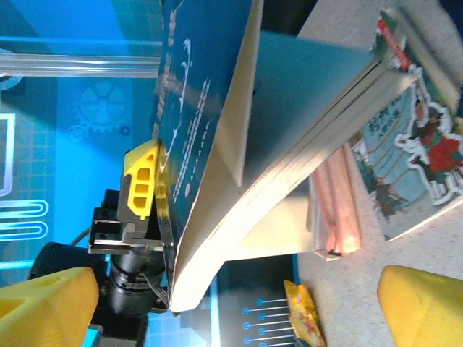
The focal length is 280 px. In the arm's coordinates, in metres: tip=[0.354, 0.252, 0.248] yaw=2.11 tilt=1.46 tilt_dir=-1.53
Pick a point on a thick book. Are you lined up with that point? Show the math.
Thick book: pixel (407, 148)
Spot straight below the gripper: right of the image
Error right in the image ≈ -0.195 m
Error up in the image ≈ 0.072 m
Image right, in the arm's axes = (cos(yaw), sin(yaw)) = (cos(2.11), sin(2.11)) = (-0.513, 0.858)
Image up, in the arm's axes = (-sin(yaw), cos(yaw)) = (-0.858, -0.513)
Move = error right × image right + error up × image up = -0.195 × (-0.513, 0.858) + 0.072 × (-0.858, -0.513) = (0.038, -0.204) m
Target = tip + move = (0.354, 0.252) + (0.038, -0.204) = (0.392, 0.048) m
Length of the move = √(0.038² + (-0.204)²) = 0.208 m
Lined up (within 0.02 m)? 0.208 ≥ 0.02, so no
